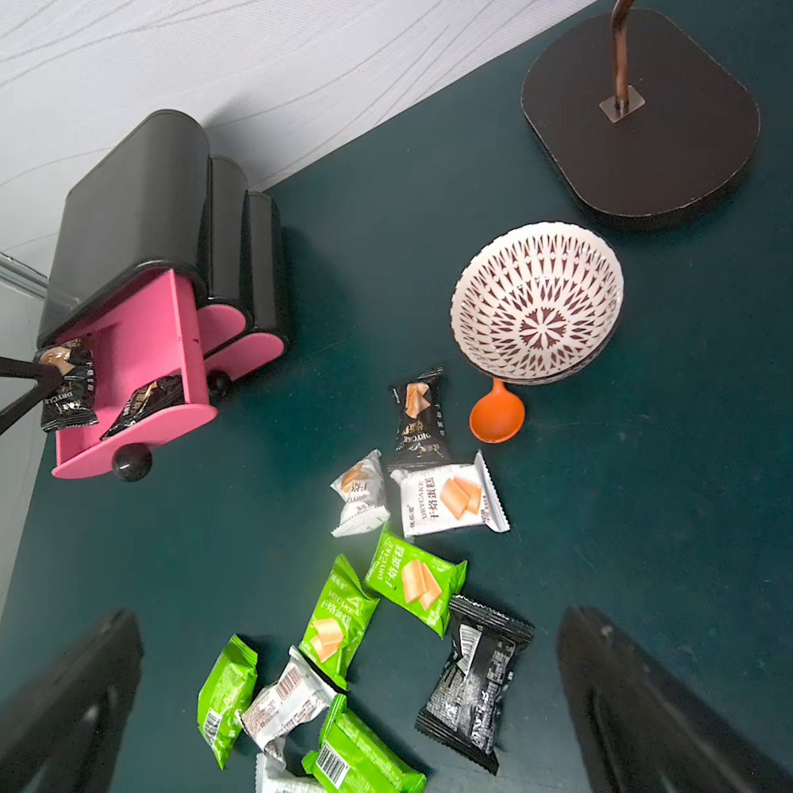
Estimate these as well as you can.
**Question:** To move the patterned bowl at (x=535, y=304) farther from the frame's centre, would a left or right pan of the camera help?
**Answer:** Left.

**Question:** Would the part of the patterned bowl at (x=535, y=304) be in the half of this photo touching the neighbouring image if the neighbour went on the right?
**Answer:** Yes.

